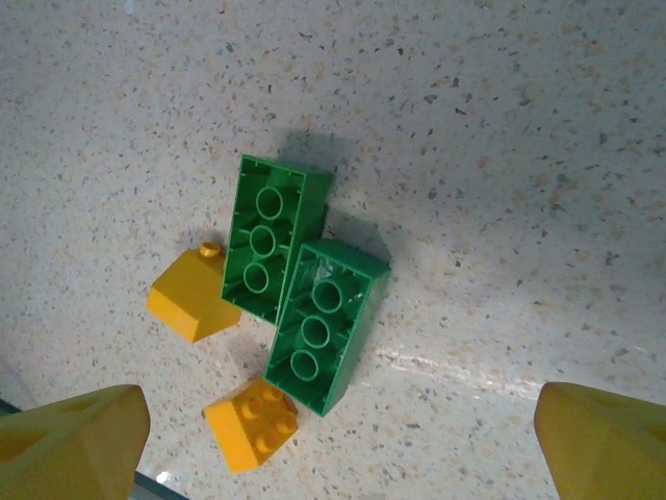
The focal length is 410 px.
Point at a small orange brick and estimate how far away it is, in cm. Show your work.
Location: (253, 423)
Edges: (235, 393), (272, 455)
Size in the image = √((272 - 235)² + (455 - 393)²) = 72 px
Actual size ≈ 3.2 cm
Distance from the camera = focal length × actual size / size in the image = 410 × 3.2 / 72 = 18.2 cm
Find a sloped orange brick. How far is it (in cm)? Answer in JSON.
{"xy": [194, 300], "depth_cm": 18.1}
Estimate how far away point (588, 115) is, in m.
0.13
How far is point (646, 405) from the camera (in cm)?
7.6
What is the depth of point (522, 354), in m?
0.14
